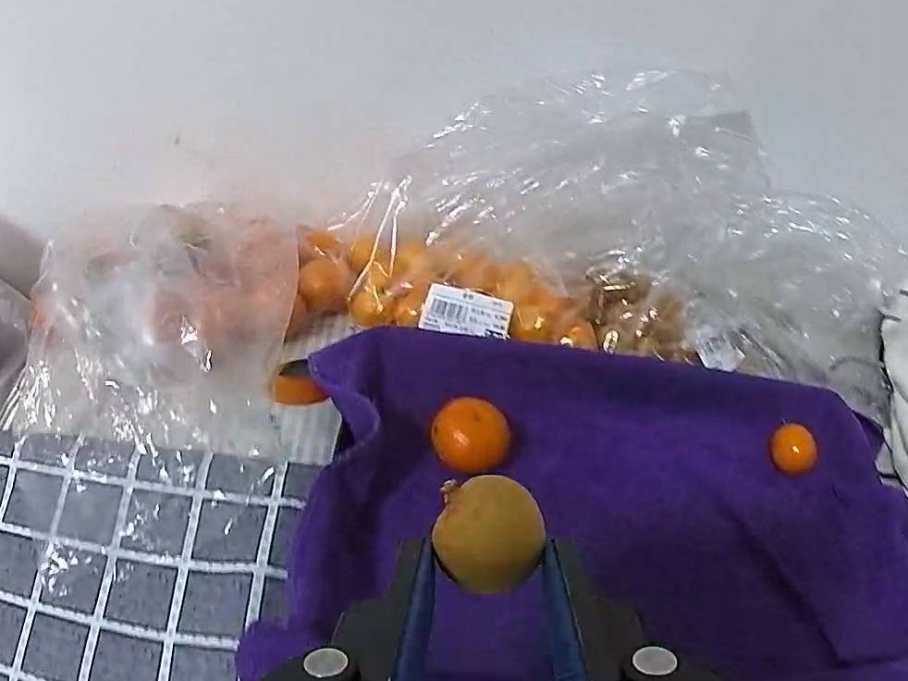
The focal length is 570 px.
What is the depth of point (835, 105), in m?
0.354
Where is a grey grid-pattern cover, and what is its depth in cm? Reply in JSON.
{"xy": [205, 570], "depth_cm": 24.4}
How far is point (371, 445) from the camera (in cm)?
26.5
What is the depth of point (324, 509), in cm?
23.9
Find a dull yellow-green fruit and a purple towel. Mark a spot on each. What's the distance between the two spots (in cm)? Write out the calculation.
Dull yellow-green fruit: pixel (487, 537), depth ≈ 11.2 cm
Purple towel: pixel (785, 583), depth ≈ 28.1 cm
Offset across the image ≈ 18.5 cm
Depth offset = 28.1 - 11.2 = 16.9 cm
Total distance = √(offset across the image² + depth offset²) = √(18.5² + 16.9²) = 25.1 cm
